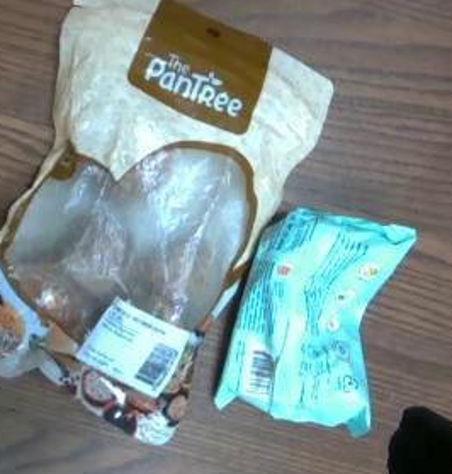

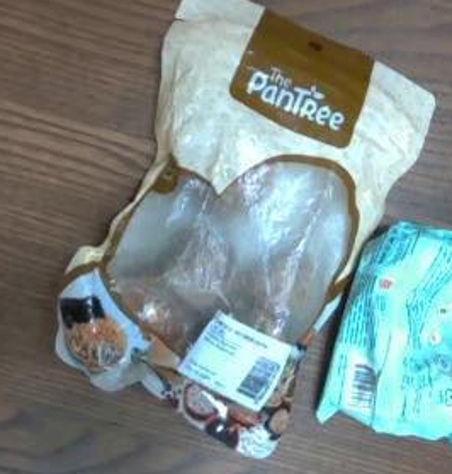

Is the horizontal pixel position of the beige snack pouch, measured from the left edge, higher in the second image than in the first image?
yes
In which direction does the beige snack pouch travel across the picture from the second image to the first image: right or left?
left
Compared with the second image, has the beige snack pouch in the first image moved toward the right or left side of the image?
left
